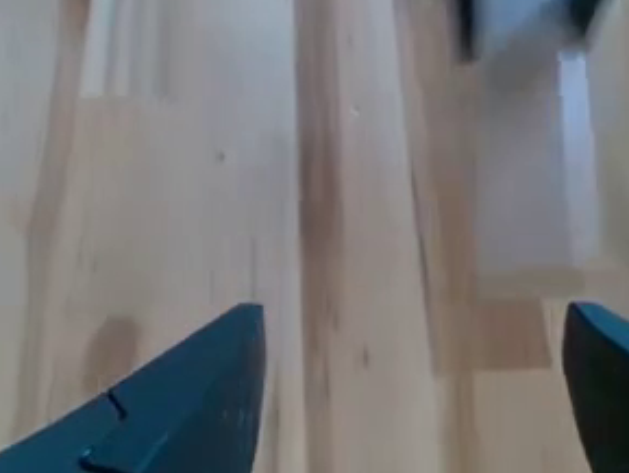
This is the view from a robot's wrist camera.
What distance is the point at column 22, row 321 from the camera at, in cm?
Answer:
24.9
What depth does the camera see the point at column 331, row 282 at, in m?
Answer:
0.257
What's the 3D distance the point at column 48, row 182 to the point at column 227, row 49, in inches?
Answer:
3.6
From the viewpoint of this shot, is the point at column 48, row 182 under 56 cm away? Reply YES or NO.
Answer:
YES
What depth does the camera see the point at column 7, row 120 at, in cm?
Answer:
28.2
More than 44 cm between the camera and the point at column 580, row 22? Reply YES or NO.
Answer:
NO
